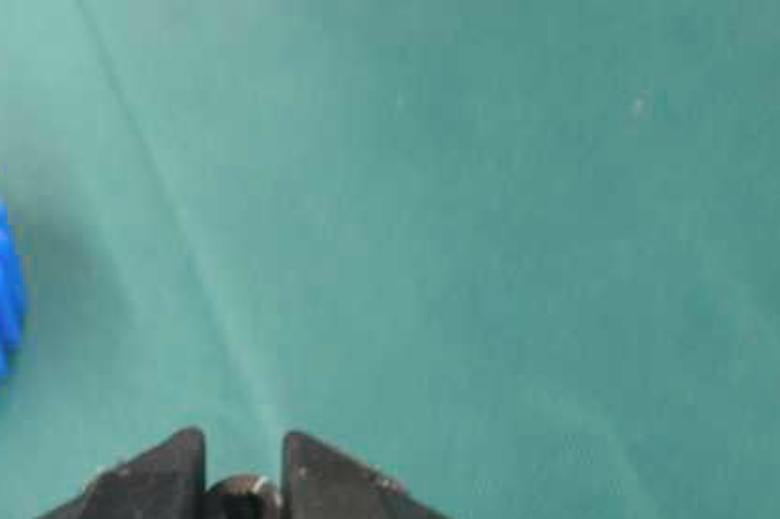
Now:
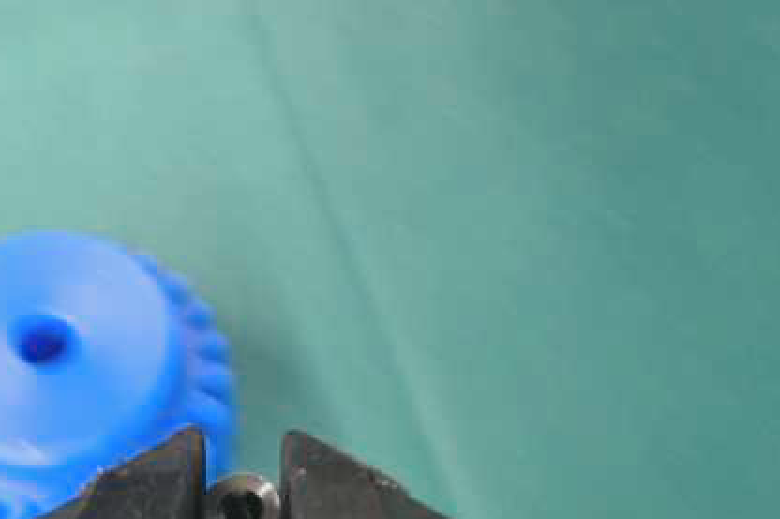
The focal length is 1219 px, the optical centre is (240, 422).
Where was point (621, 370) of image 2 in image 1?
[397, 235]
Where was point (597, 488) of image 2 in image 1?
[373, 341]
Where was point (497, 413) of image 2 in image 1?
[280, 279]
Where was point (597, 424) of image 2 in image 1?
[374, 285]
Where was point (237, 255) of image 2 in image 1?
[30, 147]
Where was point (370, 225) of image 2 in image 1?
[159, 115]
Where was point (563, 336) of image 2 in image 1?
[342, 207]
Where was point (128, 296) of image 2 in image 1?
out of view
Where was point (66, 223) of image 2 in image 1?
out of view
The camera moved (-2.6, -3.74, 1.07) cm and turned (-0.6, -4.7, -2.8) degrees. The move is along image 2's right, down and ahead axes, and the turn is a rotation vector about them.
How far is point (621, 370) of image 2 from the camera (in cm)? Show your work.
In image 1: (397, 235)
Lens distortion: small
Without the rotation = (397, 235) rotated by (0.6, 4.7, 2.8) degrees = (510, 230)
Shift in y = 230 - 370 = -140 px
Pixels from centre = 230 - 422 = -192 px
Depth = (focal length × move down - pixels from centre × move ahead) / shift = (1219 × (-3.74) - (-192) × 1.07) / (-140) = (-4559.06 - (-205.44)) / (-140) = -4353.62 / (-140) = 31.1 cm
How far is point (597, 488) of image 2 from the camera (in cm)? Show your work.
In image 1: (373, 341)
Lens distortion: small
Without the rotation = (373, 341) rotated by (0.6, 4.7, 2.8) degrees = (480, 336)
Shift in y = 336 - 488 = -152 px
Pixels from centre = 336 - 422 = -86 px
Depth = (focal length × move down - pixels from centre × move ahead) / shift = (1219 × (-3.74) - (-86) × 1.07) / (-152) = (-4559.06 - (-92.02)) / (-152) = -4467.04 / (-152) = 29.4 cm
